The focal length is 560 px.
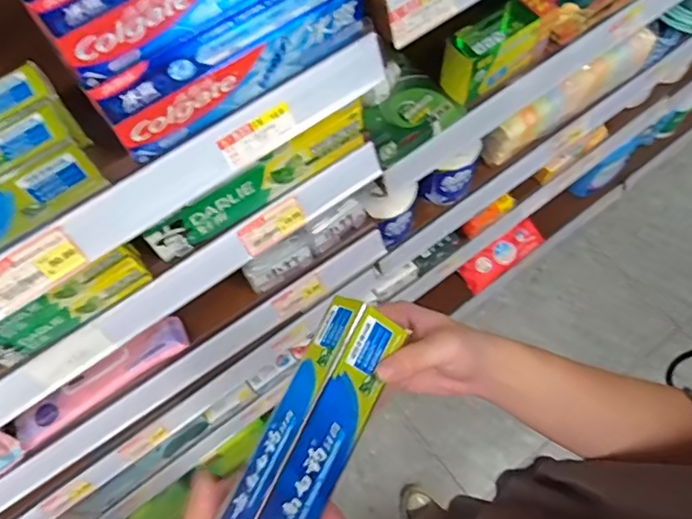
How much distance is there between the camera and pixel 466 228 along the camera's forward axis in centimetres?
122.4

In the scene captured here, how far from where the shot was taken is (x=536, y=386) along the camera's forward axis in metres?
0.460

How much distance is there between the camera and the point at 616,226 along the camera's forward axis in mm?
1907

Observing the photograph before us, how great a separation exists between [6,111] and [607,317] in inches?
72.02

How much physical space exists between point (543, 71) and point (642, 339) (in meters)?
1.321

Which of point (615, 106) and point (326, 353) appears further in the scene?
point (615, 106)

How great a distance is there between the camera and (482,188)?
1.090 m

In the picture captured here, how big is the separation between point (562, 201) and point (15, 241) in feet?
5.336

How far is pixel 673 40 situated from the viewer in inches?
40.52

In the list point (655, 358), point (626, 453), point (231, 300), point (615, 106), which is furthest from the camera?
point (655, 358)

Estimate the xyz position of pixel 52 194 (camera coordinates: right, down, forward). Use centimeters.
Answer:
(-19.9, -4.4, 37.5)

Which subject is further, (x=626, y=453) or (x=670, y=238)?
(x=670, y=238)

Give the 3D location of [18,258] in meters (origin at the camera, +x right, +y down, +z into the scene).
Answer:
(-0.230, -0.001, 0.389)

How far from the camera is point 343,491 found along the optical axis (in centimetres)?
157.2

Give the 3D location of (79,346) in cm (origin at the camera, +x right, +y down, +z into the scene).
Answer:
(-25.5, 8.3, 53.0)

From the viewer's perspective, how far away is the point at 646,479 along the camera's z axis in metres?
0.418

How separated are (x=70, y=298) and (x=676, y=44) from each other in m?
1.101

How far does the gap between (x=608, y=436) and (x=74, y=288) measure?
1.516 ft

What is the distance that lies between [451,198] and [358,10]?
57.0 centimetres

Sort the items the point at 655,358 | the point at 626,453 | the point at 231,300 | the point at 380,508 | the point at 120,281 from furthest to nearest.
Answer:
1. the point at 655,358
2. the point at 380,508
3. the point at 231,300
4. the point at 120,281
5. the point at 626,453

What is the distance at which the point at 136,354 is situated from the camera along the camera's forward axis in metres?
0.684

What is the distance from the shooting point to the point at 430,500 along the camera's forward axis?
5.092ft

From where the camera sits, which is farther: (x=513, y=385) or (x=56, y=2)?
(x=513, y=385)
